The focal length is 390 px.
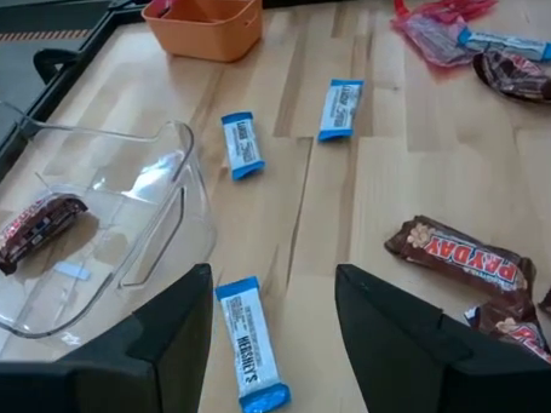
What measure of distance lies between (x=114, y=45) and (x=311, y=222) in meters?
0.470

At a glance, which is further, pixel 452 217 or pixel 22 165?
pixel 22 165

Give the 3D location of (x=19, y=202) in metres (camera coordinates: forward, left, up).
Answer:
(0.408, 0.283, 0.004)

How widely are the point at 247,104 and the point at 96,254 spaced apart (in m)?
0.234

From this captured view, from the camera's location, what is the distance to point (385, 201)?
0.340 m

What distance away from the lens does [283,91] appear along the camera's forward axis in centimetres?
45.6

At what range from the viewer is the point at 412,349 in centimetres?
7.0

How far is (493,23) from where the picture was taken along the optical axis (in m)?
0.478

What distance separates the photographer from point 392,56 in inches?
18.36

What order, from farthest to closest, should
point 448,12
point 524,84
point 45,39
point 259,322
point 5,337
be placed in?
point 45,39, point 448,12, point 524,84, point 5,337, point 259,322

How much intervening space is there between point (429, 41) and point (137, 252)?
1.354 ft

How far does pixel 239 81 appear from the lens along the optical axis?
483mm

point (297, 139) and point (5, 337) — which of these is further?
point (297, 139)

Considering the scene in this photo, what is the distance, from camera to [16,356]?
0.295 m

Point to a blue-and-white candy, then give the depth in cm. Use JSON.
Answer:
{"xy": [251, 349], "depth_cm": 26.0}

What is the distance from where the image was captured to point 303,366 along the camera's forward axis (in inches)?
10.43

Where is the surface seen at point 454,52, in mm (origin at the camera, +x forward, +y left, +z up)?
(443, -192, 166)

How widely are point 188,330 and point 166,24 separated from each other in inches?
20.26
